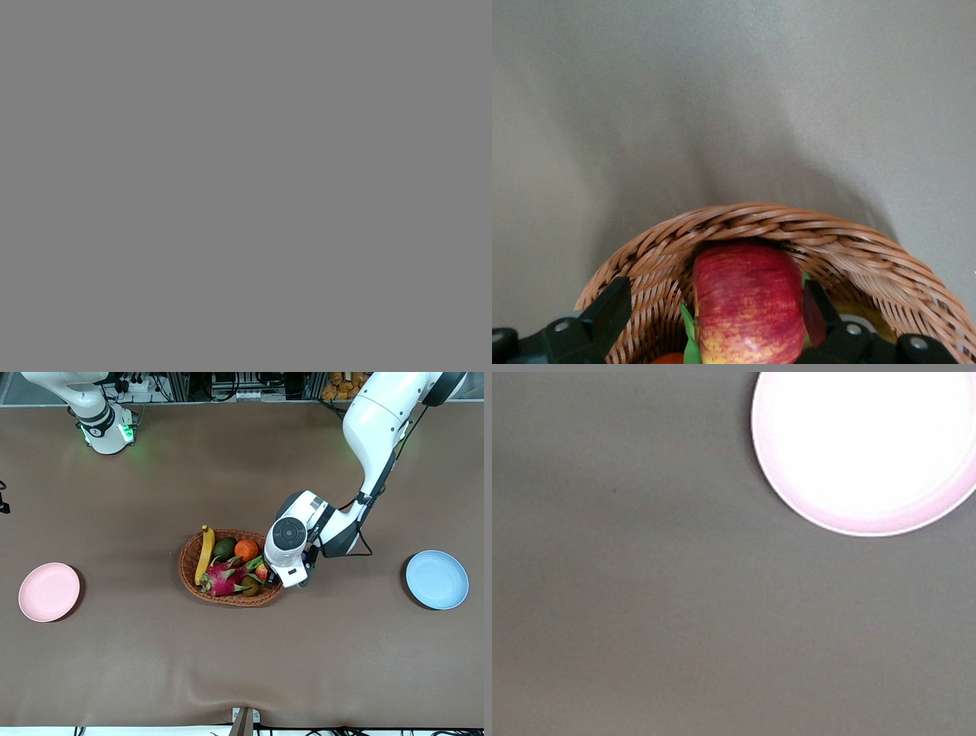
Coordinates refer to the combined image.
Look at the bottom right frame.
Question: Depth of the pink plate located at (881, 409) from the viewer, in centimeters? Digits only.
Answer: 53.2

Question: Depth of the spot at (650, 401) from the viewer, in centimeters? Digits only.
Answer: 54.6

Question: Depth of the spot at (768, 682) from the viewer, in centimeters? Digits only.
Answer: 62.8

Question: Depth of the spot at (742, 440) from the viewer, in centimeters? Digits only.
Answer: 55.4

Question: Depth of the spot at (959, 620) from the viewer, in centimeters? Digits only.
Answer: 59.8

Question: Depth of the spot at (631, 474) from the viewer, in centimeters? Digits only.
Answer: 56.7

